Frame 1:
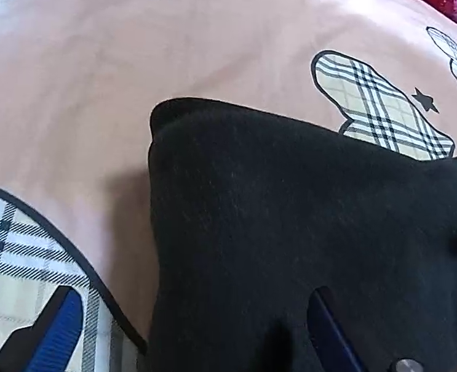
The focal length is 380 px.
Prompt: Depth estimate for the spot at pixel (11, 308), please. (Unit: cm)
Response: Around 14.8 centimeters.

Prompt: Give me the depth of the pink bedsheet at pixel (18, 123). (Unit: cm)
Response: 20.6 centimeters from the camera.

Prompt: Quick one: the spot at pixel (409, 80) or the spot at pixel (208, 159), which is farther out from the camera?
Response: The spot at pixel (409, 80), I'd say.

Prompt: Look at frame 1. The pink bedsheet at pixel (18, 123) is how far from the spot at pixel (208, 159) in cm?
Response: About 13.4 centimeters, straight-line.

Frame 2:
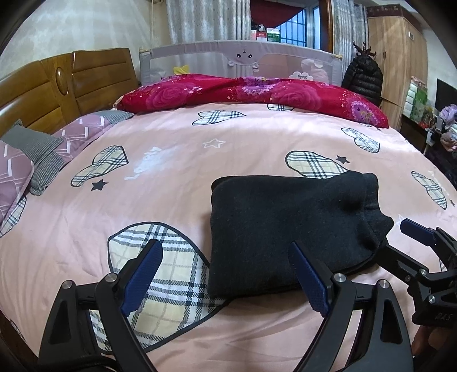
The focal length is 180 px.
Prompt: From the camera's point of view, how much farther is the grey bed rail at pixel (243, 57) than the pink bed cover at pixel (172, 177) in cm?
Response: 90.9 centimeters more distance.

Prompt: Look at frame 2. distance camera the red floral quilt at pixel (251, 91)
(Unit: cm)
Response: It's roughly 74.4 centimeters from the lens.

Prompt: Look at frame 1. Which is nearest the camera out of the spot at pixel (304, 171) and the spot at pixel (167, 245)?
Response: The spot at pixel (167, 245), I think.

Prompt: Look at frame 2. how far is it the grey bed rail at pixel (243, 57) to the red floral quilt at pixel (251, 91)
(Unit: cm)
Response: Straight line: 89.9 centimeters.

